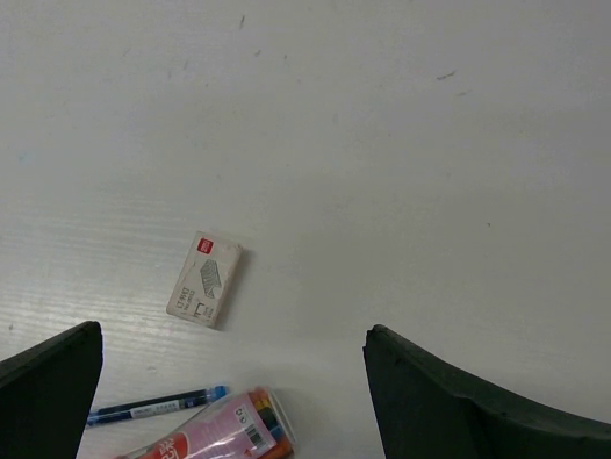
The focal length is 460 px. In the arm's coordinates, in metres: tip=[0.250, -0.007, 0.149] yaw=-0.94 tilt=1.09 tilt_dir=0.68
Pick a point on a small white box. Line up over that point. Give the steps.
Small white box: pixel (209, 267)
Where the gripper would land: (260, 354)
Error right in the picture: about -0.030 m
Error up in the picture: about 0.050 m
Picture right, in the arm's axes = (cos(yaw), sin(yaw)) = (cos(-0.94), sin(-0.94)) = (0.590, -0.808)
Picture up, in the arm's axes = (-sin(yaw), cos(yaw)) = (0.808, 0.590)
Move = error right * picture right + error up * picture up = -0.030 * (0.590, -0.808) + 0.050 * (0.808, 0.590) = (0.023, 0.054) m
Target = tip + move = (0.250, -0.007) + (0.023, 0.054) = (0.273, 0.047) m
Distance to move = sqrt(0.023^2 + 0.054^2) = 0.059 m
Already lined up (within 0.02 m)? 0.059 >= 0.02, so no
